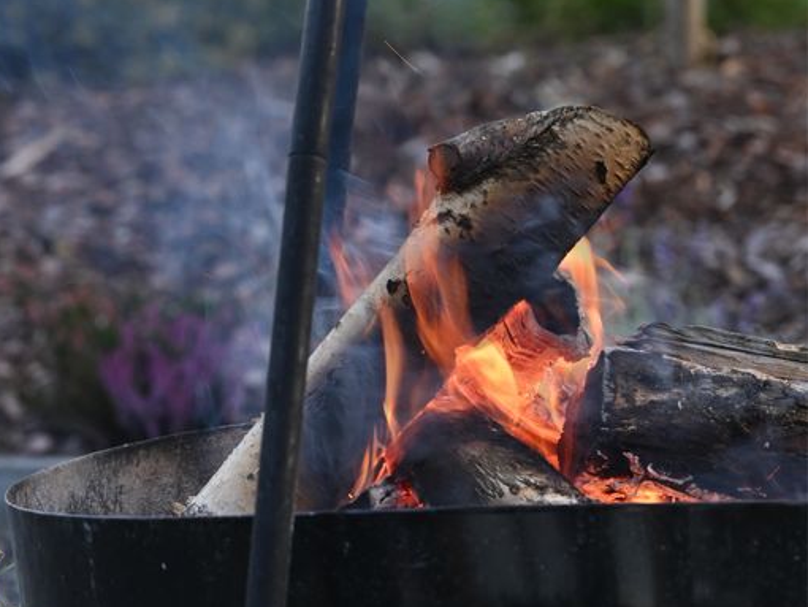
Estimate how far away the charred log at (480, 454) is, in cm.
231.6
